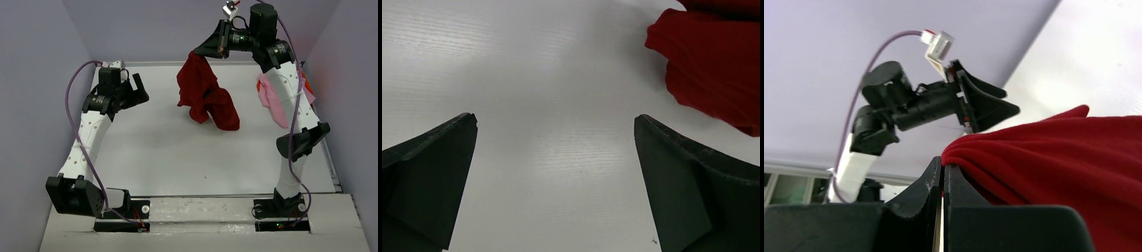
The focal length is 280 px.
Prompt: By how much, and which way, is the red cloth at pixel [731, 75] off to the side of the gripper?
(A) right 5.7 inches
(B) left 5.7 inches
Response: A

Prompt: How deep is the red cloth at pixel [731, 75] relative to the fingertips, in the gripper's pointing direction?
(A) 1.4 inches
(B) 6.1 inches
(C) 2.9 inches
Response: C

